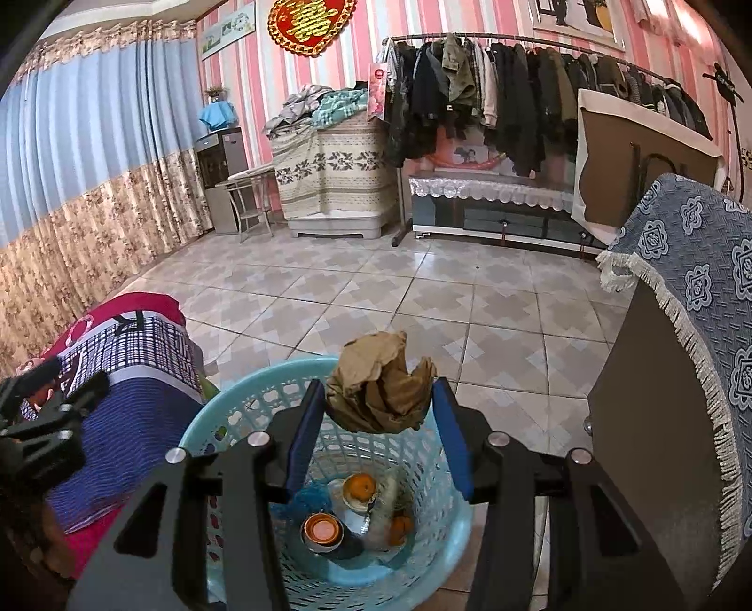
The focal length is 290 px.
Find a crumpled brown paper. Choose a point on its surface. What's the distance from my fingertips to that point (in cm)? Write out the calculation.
Where the fingertips would meet: pixel (379, 388), depth ≈ 12.9 cm
Crumpled brown paper: pixel (380, 388), depth ≈ 11.1 cm
Ahead = object depth - fingertip depth = 11.1 - 12.9 = -1.8 cm
Right of the fingertips ≈ 0.0 cm
Down from the fingertips ≈ -0.5 cm
Straight-line distance = sqrt(ahead^2 + right^2 + down^2) = sqrt((-1.8)^2 + 0.0^2 + (-0.5)^2) = 1.9 cm
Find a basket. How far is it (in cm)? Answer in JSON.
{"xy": [224, 418], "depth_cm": 24.0}
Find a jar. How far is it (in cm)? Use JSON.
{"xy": [325, 531], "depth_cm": 26.0}
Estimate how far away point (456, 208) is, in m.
1.63
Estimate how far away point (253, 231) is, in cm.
238.9
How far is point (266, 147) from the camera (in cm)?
218.6
